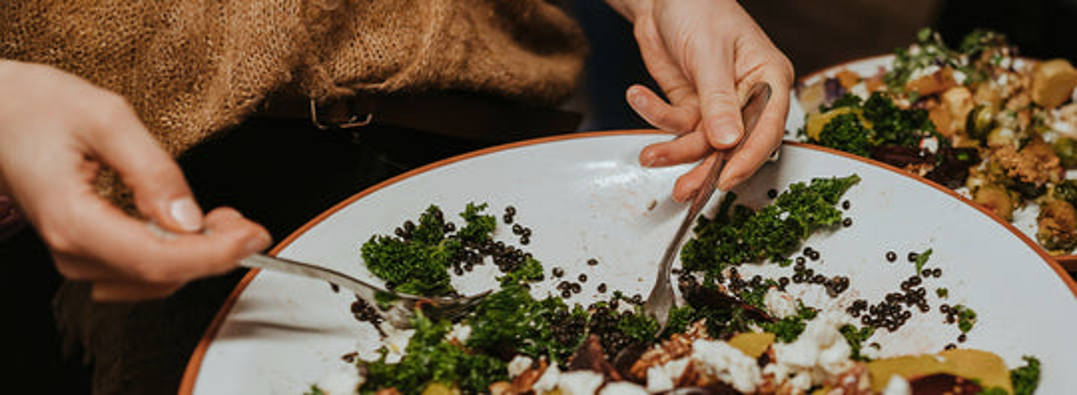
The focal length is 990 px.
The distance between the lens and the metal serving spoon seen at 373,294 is 21 in.
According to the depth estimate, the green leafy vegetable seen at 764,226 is 24 in from the camera.
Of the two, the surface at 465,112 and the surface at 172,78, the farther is the surface at 465,112.
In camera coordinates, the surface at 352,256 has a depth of 23 in.
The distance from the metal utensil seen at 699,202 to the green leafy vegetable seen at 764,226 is 2 in.
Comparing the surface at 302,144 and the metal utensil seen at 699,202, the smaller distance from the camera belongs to the metal utensil seen at 699,202.
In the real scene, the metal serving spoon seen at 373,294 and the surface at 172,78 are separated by 8 in, point to point.
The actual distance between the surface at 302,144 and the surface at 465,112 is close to 5 in.
